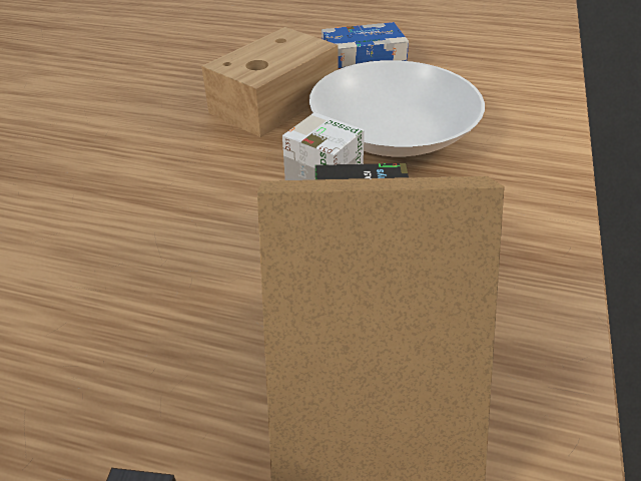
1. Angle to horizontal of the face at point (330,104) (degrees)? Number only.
44
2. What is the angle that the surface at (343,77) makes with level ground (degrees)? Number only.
56
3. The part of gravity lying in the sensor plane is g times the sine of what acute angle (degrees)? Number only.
48
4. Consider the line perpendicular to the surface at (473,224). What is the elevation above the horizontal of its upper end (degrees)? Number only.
26
